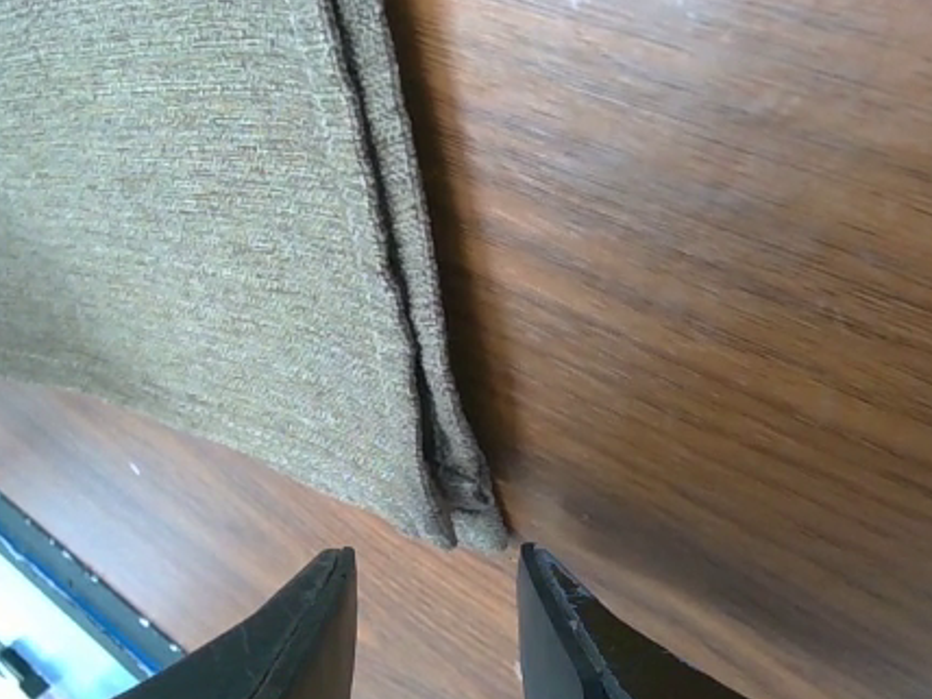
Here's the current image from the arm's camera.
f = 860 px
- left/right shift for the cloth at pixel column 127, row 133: left 5.9 centimetres
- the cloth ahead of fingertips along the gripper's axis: 7.0 centimetres
